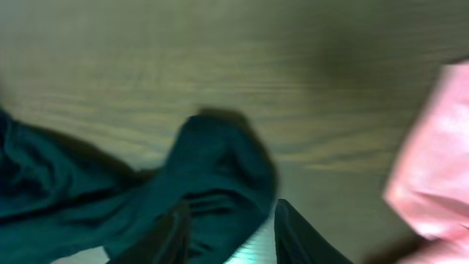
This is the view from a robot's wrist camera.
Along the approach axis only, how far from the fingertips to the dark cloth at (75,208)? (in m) 0.143 meters.
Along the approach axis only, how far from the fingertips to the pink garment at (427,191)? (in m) 0.114 meters.
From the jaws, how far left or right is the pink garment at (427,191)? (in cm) Right 18.9 centimeters.
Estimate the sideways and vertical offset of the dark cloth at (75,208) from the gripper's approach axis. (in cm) Left 18.6 centimeters / down 12.8 centimeters.
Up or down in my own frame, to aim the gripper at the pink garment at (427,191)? Down.
